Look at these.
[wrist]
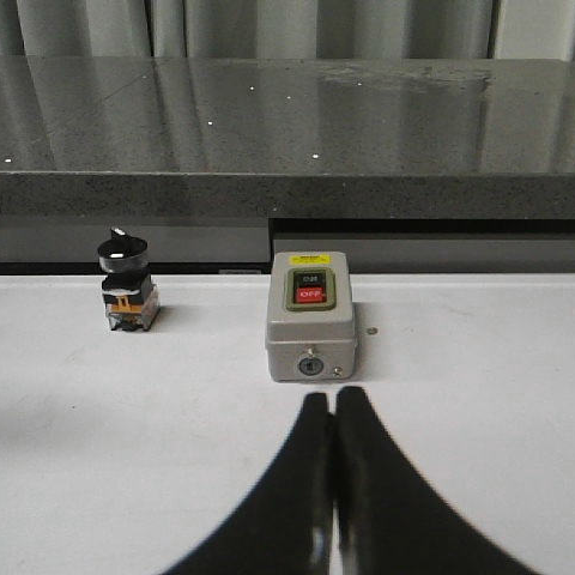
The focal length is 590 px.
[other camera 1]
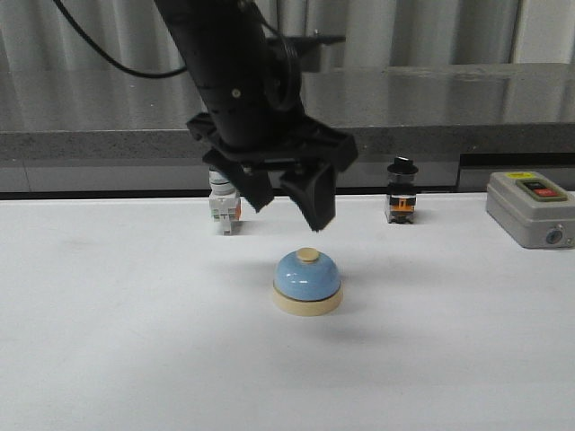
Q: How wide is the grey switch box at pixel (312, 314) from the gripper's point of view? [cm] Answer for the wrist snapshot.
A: It's about 5.7 centimetres across.
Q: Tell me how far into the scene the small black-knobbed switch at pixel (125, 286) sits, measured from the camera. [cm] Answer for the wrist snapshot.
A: The depth is 42.7 centimetres.
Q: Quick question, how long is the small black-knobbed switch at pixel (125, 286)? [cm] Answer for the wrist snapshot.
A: Around 7.8 centimetres long.
